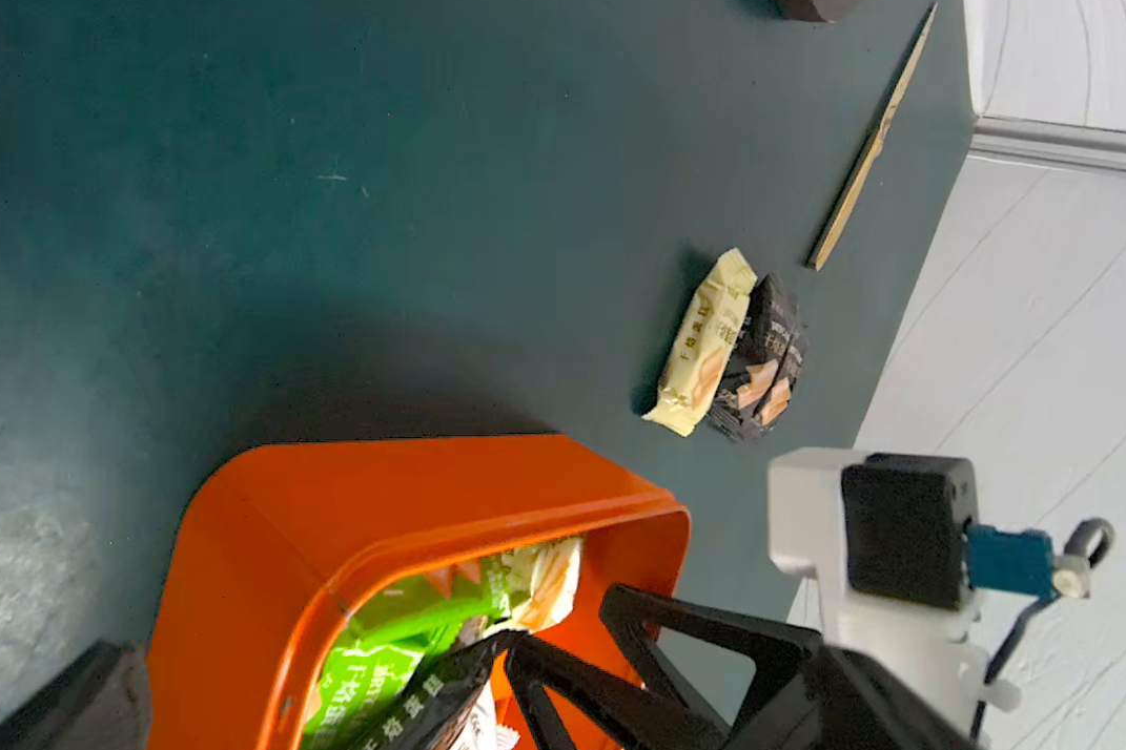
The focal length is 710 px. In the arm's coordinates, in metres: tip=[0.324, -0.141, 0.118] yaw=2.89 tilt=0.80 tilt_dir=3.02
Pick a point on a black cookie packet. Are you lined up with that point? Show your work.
Black cookie packet: at (758, 383)
Going straight down, the gripper lands at: (153, 402)
Gap right in the picture ≈ 0.301 m
Gap up in the picture ≈ -0.103 m, ignoring height (the point only appears above the landing spot because of the viewpoint)
Picture right, in the arm's axes = (cos(yaw), sin(yaw)) = (cos(2.89), sin(2.89)) = (-0.969, 0.249)
Picture up, in the arm's axes = (-sin(yaw), cos(yaw)) = (-0.249, -0.969)
Move = gap right × picture right + gap up × picture up = 0.301 × (-0.969, 0.249) + (-0.103) × (-0.249, -0.969) = (-0.266, 0.175) m
Target = tip + move = (0.324, -0.141) + (-0.266, 0.175) = (0.058, 0.034) m
Length of the move = √((-0.266)² + 0.175²) = 0.318 m
Lined up (within 0.02 m)? 0.318 ≥ 0.02, so no
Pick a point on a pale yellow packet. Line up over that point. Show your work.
Pale yellow packet: at (702, 345)
Going straight down, the gripper lands at: (153, 402)
Gap right in the picture ≈ 0.244 m
Gap up in the picture ≈ -0.064 m, ignoring height (the point only appears above the landing spot because of the viewpoint)
Picture right, in the arm's axes = (cos(yaw), sin(yaw)) = (cos(2.89), sin(2.89)) = (-0.969, 0.249)
Picture up, in the arm's axes = (-sin(yaw), cos(yaw)) = (-0.249, -0.969)
Move = gap right × picture right + gap up × picture up = 0.244 × (-0.969, 0.249) + (-0.064) × (-0.249, -0.969) = (-0.220, 0.123) m
Target = tip + move = (0.324, -0.141) + (-0.220, 0.123) = (0.104, -0.018) m
Length of the move = √((-0.220)² + 0.123²) = 0.252 m
Lined up already (within 0.02 m)? 0.252 ≥ 0.02, so no
